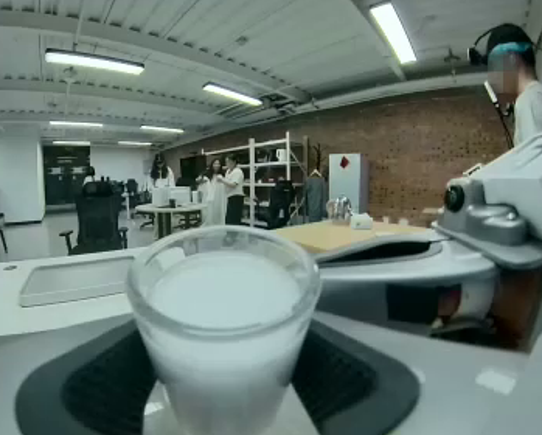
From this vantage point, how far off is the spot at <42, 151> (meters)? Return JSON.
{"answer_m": 3.60}
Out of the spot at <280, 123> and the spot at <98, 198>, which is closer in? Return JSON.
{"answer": "spot at <98, 198>"}
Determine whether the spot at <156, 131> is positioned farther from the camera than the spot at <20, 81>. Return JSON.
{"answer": true}
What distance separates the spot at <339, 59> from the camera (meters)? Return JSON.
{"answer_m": 2.67}
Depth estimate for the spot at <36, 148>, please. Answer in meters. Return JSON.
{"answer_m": 3.43}
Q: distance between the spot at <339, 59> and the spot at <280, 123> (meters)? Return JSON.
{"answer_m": 1.89}
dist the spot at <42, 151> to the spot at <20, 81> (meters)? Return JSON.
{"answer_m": 2.43}
